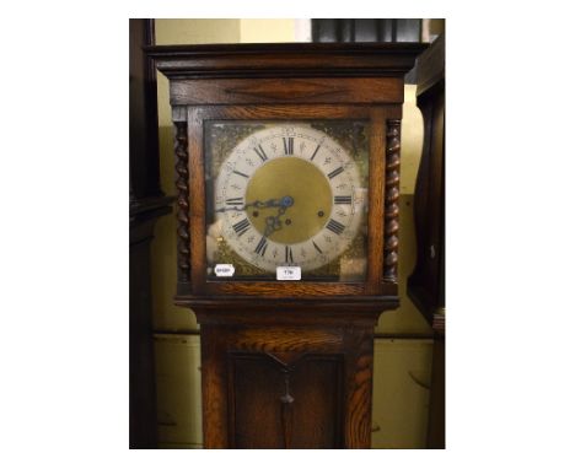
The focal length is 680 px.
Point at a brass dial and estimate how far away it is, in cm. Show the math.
Position in the image: (288, 198)
Edges: (215, 205), (364, 190)
Apparent size = √((364 - 215)² + (205 - 190)²) = 150 px
True size ≈ 24.3 cm
Depth = focal length × true size / apparent size = 680 × 24.3 / 150 = 110.2 cm
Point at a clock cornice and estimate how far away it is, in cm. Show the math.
Position in the image: (283, 55)
Edges: (150, 55), (425, 46)
Apparent size = √((425 - 150)² + (55 - 46)²) = 275 px
True size ≈ 42.8 cm
Depth = focal length × true size / apparent size = 680 × 42.8 / 275 = 105.8 cm
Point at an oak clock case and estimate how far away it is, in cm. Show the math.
Position in the image: (290, 213)
Edges: (286, 47), (286, 445)
Apparent size = 445 - 47 = 398 px
True size ≈ 64.9 cm
Depth = focal length × true size / apparent size = 680 × 64.9 / 398 = 110.9 cm
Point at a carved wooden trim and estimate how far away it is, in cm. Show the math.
Position in the image: (392, 200)
Edges: (390, 281), (393, 119)
Apparent size = √((393 - 390)² + (281 - 119)²) = 162 px
True size ≈ 26.0 cm
Depth = focal length × true size / apparent size = 680 × 26.0 / 162 = 109.1 cm
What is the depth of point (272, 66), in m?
1.06
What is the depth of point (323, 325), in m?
1.14
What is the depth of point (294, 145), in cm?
109.1
